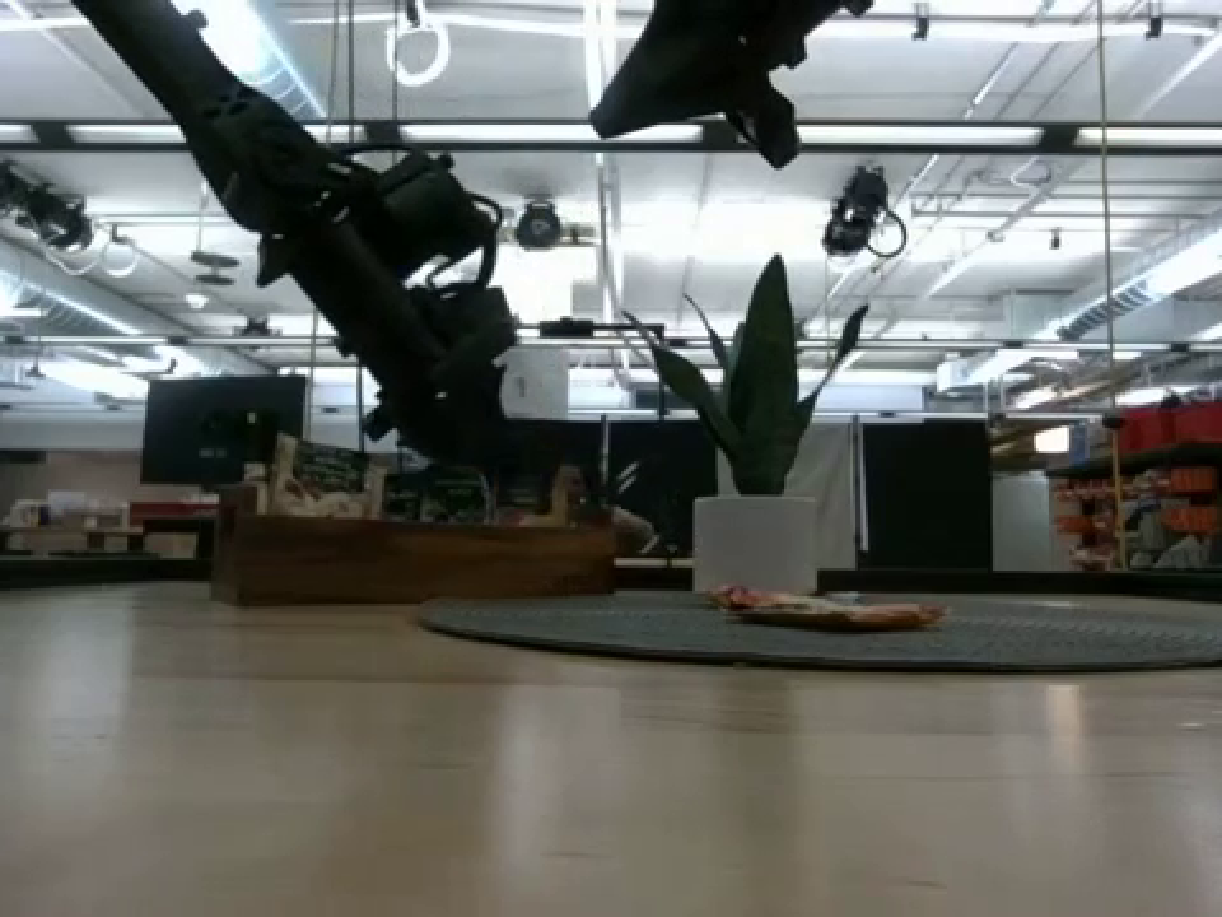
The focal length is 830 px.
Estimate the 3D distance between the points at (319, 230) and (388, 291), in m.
0.056
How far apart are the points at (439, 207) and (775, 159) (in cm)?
24.1
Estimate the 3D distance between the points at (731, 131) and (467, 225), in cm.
20.9
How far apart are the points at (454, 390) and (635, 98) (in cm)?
19.7
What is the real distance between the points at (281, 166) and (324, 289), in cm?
7.7
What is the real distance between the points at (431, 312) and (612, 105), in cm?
21.7
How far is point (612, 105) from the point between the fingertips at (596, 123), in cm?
1.3
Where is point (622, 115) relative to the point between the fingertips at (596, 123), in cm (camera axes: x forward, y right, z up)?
-0.7, 1.3, 0.1
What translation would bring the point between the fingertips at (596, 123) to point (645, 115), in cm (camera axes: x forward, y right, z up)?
-0.5, 2.4, 0.2
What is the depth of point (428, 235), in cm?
57.6
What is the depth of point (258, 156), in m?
0.503
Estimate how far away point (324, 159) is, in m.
0.526
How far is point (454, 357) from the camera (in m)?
0.496
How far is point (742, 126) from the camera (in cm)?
49.4
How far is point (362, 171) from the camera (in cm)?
53.9
